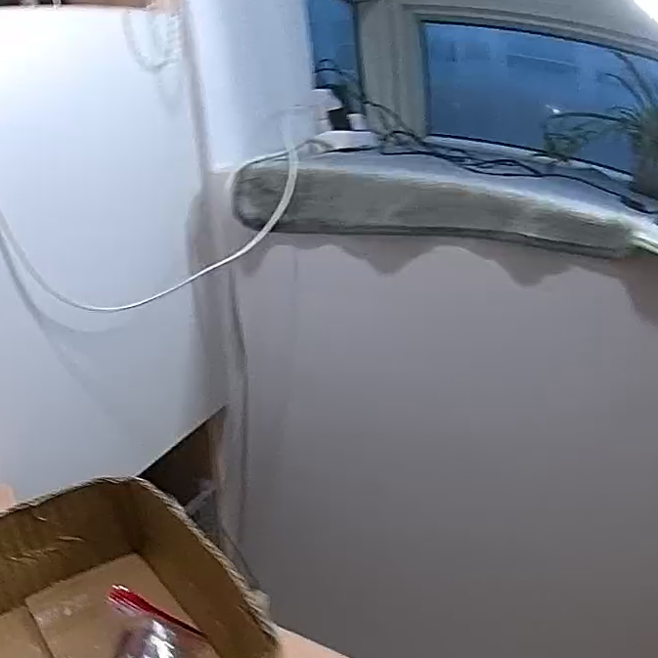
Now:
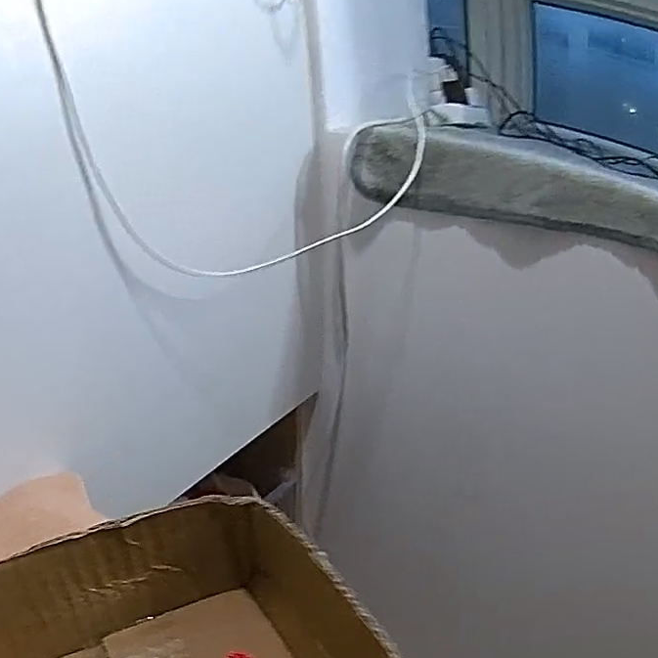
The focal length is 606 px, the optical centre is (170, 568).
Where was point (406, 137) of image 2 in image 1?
[278, 170]
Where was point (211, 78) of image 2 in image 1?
[103, 139]
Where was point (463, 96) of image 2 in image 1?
[347, 122]
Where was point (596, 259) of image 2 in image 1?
[455, 256]
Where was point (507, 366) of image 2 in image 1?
[386, 362]
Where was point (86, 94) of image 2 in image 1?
out of view
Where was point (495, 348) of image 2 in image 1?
[373, 348]
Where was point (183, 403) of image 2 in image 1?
[97, 422]
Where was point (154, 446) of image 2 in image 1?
[75, 460]
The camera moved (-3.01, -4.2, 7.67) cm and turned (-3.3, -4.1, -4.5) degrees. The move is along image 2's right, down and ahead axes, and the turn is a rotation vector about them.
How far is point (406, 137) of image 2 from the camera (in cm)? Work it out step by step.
Match in image 1: (278, 170)
Lens distortion: too large to triangulate
Depth by eye: about 41.8 cm
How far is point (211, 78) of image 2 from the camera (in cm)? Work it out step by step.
Match in image 1: (103, 139)
Lens distortion: too large to triangulate
Depth by eye: about 36.1 cm
